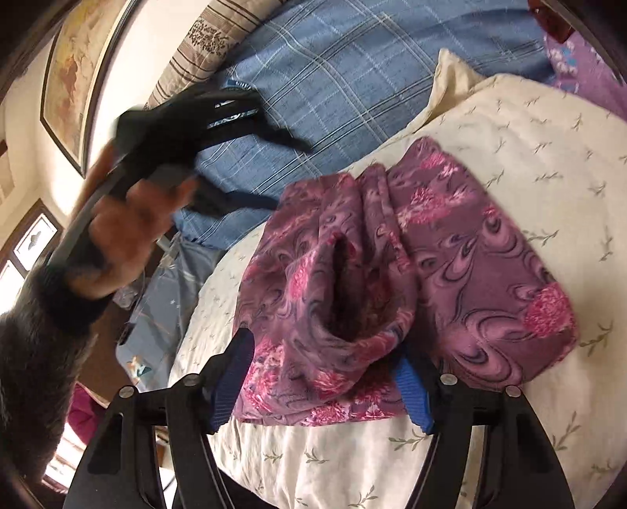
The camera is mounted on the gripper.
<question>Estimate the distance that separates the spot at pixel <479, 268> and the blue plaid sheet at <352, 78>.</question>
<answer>Approximately 41.3cm.</answer>
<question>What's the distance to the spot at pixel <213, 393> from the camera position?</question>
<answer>Approximately 6.9cm.</answer>
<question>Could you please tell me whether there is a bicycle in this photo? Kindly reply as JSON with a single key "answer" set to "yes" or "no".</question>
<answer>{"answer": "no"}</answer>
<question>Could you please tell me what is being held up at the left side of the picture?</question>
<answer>It is a black hand-held gripper device, held in a person's hand.</answer>
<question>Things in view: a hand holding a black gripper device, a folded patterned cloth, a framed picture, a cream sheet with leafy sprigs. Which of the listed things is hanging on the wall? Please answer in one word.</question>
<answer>Picture</answer>
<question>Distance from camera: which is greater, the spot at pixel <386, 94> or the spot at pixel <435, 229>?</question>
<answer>The spot at pixel <386, 94>.</answer>
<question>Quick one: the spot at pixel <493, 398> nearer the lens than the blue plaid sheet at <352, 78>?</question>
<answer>Yes.</answer>
